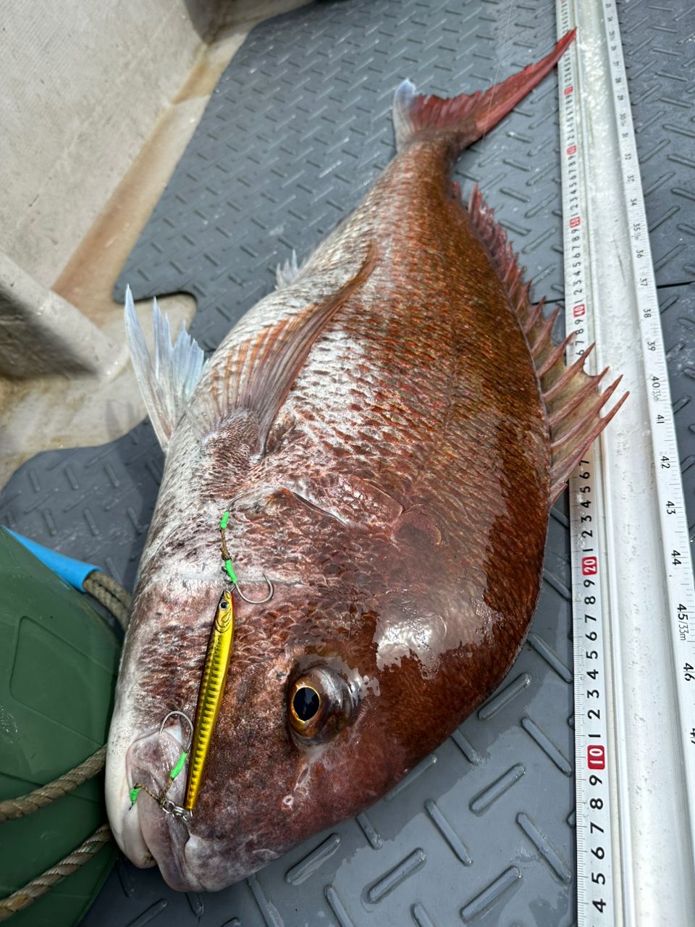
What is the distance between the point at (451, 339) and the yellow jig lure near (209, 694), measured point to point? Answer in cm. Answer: 22.2
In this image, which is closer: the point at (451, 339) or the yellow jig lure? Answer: yellow jig lure
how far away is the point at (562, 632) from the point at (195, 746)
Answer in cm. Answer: 20.4
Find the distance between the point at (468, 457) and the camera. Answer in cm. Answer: 34.9
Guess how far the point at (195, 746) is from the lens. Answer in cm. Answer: 29.1
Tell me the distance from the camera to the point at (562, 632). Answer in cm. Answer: 39.5
